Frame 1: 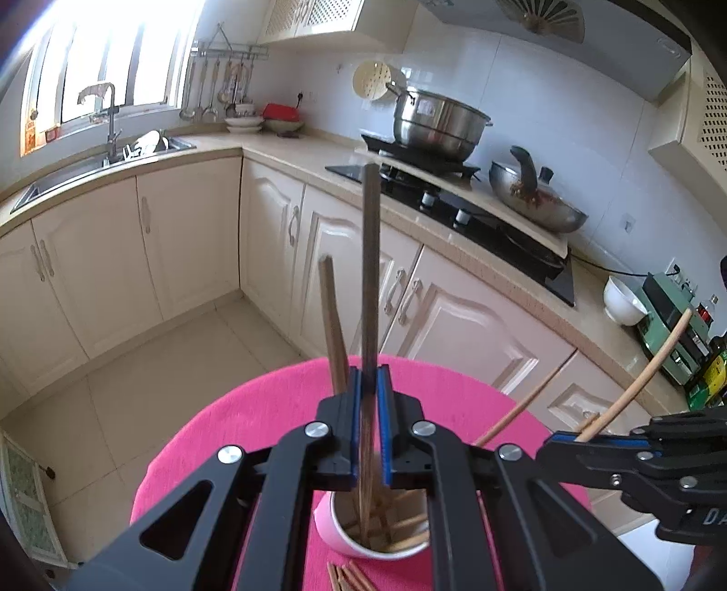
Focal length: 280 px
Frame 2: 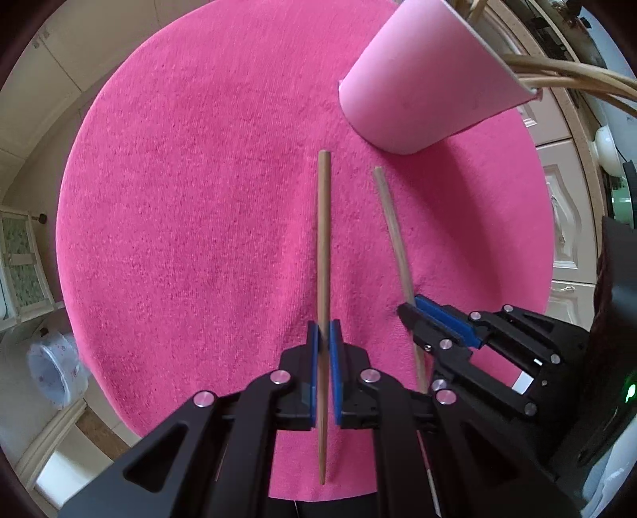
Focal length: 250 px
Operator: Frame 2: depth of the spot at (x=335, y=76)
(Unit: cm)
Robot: 12.8 cm
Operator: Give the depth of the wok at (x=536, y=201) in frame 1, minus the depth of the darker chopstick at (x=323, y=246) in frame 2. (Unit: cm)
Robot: 40.6 cm
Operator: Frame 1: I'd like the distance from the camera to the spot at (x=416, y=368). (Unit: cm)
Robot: 37.9 cm
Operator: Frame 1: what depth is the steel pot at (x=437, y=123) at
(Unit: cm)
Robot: 62.4 cm
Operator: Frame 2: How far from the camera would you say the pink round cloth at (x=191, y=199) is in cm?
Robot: 10.8 cm
